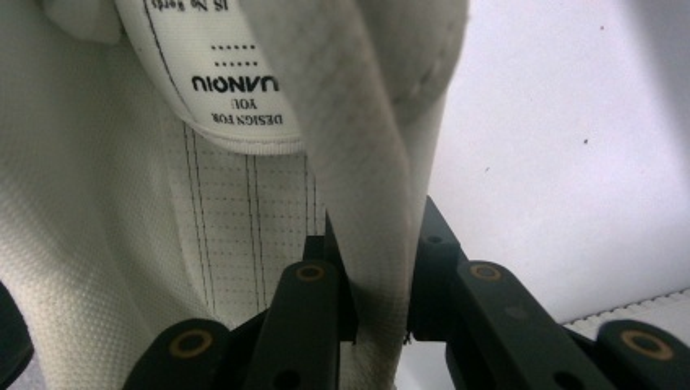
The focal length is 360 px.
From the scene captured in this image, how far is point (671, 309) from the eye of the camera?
0.145 m

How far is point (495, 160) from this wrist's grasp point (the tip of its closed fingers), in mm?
54

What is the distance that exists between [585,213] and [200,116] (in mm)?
140

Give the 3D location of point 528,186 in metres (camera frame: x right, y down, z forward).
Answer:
(0.069, -0.003, 0.133)

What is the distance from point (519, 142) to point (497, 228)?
3.5 cm

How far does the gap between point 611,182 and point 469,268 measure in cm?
9.4

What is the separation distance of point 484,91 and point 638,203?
0.244 feet

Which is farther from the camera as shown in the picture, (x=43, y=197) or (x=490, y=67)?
(x=490, y=67)

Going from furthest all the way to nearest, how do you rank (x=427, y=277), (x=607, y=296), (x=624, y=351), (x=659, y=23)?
(x=607, y=296), (x=659, y=23), (x=427, y=277), (x=624, y=351)

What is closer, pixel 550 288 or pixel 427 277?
pixel 427 277

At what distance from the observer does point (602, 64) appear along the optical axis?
0.117 metres

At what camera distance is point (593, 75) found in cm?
11.8

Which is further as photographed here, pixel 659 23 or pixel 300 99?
pixel 659 23

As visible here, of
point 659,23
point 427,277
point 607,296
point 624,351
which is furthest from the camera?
point 607,296

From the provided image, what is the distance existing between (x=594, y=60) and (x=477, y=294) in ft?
0.329

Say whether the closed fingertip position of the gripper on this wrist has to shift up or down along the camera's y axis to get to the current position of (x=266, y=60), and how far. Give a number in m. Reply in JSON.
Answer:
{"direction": "up", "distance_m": 0.027}

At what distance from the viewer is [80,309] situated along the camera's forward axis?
6.1 cm

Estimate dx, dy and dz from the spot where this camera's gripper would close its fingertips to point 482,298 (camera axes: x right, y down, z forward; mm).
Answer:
(16, 12, -48)

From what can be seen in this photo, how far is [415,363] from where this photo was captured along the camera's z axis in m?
0.165

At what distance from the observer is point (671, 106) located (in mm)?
120

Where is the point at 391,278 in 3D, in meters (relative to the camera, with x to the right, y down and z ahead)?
(0.010, 0.017, 0.072)

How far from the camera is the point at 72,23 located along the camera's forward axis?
64mm

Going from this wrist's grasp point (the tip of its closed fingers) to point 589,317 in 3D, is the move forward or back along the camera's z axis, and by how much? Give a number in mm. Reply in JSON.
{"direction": "forward", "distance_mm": 37}

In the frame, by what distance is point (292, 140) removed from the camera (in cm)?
6.4

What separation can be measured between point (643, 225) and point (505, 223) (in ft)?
0.171

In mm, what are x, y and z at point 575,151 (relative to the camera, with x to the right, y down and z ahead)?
(84, -15, 127)

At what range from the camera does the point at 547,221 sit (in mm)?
137
